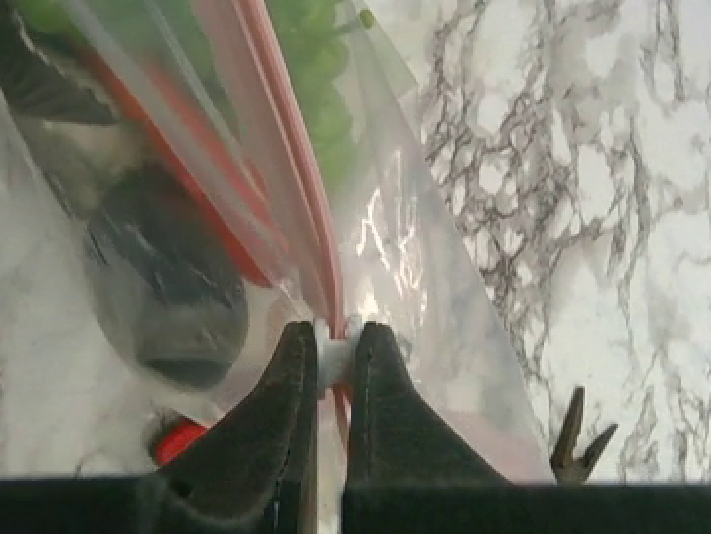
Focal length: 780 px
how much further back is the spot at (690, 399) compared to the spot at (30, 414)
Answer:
9.1 inches
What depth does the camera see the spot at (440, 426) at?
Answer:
3.7 inches
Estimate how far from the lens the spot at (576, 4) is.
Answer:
22.2 inches
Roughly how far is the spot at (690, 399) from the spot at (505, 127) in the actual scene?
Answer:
10.4 inches
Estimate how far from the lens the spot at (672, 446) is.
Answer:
22.8 inches
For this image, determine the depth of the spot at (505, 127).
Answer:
20.4 inches
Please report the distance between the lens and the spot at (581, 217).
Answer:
21.6 inches
